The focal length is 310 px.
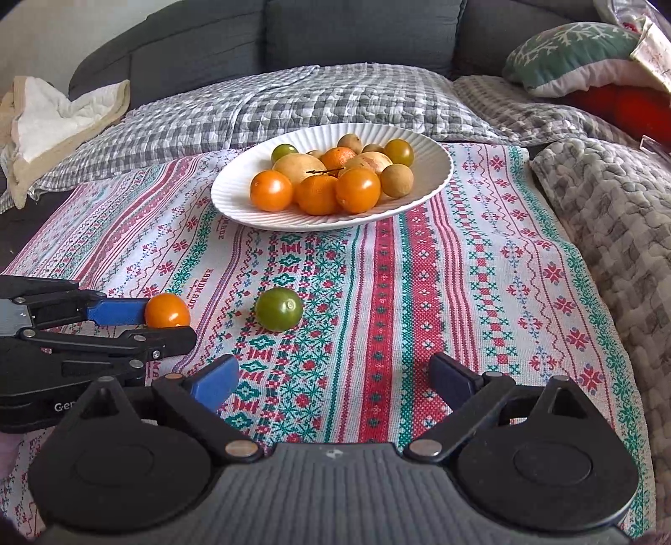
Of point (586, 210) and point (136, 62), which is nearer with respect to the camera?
point (586, 210)

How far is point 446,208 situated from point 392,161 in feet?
0.204

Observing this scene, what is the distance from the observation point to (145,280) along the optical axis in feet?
0.765

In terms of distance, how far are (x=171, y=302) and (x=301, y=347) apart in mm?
88

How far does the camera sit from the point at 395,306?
186 mm

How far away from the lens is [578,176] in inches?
8.84

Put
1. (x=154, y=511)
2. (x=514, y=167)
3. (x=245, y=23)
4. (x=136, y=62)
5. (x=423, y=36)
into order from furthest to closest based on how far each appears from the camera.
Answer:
(x=136, y=62)
(x=245, y=23)
(x=423, y=36)
(x=514, y=167)
(x=154, y=511)

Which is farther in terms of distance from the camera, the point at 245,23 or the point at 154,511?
the point at 245,23

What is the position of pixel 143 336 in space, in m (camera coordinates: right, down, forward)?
(-0.101, 0.027, 0.143)

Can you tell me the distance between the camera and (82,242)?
0.997 ft

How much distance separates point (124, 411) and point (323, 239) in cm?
18.0

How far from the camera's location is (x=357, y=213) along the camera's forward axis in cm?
21.9

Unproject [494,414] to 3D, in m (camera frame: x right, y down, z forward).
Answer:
(0.041, 0.033, 0.067)

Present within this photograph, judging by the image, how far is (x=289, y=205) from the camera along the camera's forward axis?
0.240 m

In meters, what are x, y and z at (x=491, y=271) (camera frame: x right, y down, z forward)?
(0.108, -0.009, 0.193)

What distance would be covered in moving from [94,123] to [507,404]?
1315 mm

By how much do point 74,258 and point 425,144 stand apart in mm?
410

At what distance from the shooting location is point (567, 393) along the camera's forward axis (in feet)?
0.216

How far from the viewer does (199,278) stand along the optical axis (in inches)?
9.00

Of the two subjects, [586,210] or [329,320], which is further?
[586,210]

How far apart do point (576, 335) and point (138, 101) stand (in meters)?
1.325

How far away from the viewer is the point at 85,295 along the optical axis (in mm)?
147

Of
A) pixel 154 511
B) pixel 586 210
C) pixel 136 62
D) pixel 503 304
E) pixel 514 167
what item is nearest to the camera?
pixel 154 511
